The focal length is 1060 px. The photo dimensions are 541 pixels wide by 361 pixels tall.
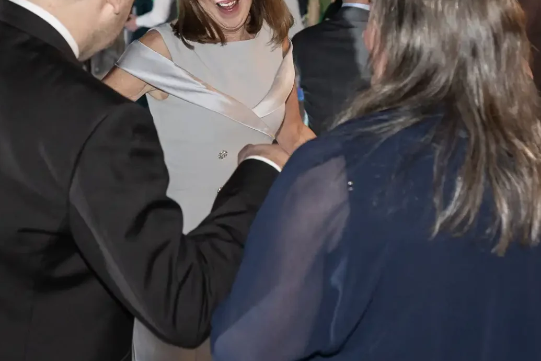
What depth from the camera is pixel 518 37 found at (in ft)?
4.05

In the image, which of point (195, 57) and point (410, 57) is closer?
point (410, 57)

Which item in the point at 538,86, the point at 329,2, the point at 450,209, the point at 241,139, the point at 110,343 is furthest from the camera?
the point at 329,2

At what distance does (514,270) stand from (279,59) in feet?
4.11

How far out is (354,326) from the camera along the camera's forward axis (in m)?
1.25

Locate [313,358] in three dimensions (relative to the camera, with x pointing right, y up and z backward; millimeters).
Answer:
(53, -220, -1319)

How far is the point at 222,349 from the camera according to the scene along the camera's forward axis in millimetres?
1272

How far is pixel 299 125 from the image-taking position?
2445mm

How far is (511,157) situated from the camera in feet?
3.98

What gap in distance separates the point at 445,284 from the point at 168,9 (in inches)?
253

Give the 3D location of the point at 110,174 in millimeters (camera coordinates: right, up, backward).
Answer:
(-193, 7, -1267)

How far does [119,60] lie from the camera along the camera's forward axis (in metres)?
2.26

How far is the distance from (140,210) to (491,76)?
1.43 feet

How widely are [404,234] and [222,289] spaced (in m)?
0.27

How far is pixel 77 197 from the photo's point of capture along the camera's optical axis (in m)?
1.27

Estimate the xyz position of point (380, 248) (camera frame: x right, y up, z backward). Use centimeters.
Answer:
(12, -8, -120)

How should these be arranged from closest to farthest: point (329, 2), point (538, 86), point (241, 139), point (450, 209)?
point (450, 209)
point (241, 139)
point (538, 86)
point (329, 2)

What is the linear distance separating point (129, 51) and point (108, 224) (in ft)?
3.52

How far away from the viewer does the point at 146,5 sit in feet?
25.6

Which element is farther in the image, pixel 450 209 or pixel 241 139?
pixel 241 139

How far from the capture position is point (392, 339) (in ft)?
4.06

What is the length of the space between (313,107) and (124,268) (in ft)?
5.45
